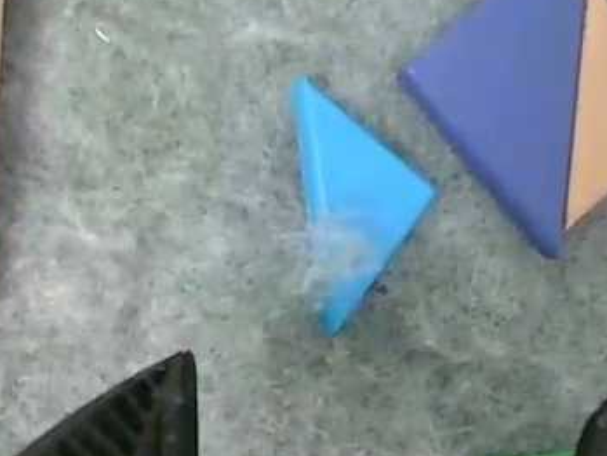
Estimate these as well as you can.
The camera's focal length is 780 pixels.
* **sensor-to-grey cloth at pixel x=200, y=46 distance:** 15.2 cm
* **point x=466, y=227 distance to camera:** 15.9 cm
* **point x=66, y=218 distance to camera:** 14.9 cm
